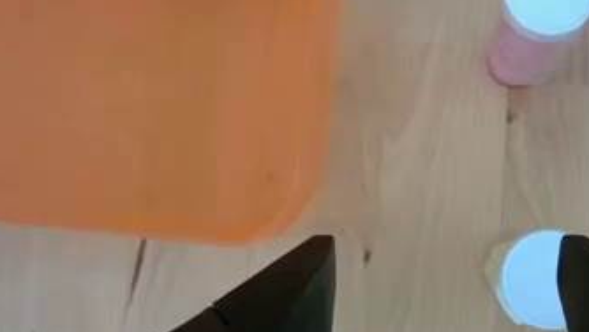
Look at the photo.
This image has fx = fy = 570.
(1) Depth to the spot at pixel [101, 181], please. In mm, please. Leave out the unit.
Solution: 242
(2) Next: the spot at pixel [477, 221] or the spot at pixel [208, 23], which is closer to the camera?
Solution: spot at pixel [477, 221]
(3) How far is the spot at pixel [74, 202] beyond the spot at pixel [501, 147] as seen from the camera? In mm, please. Leave out the unit.
Solution: 32
(4) If you stretched a string from the spot at pixel [275, 242] straight to the spot at pixel [501, 147], how long would it be? In mm, please. Leave out the unit.
Solution: 95
(5) Need depth of the spot at pixel [228, 50] from the camera. In mm, please. Leave out the unit.
Solution: 239
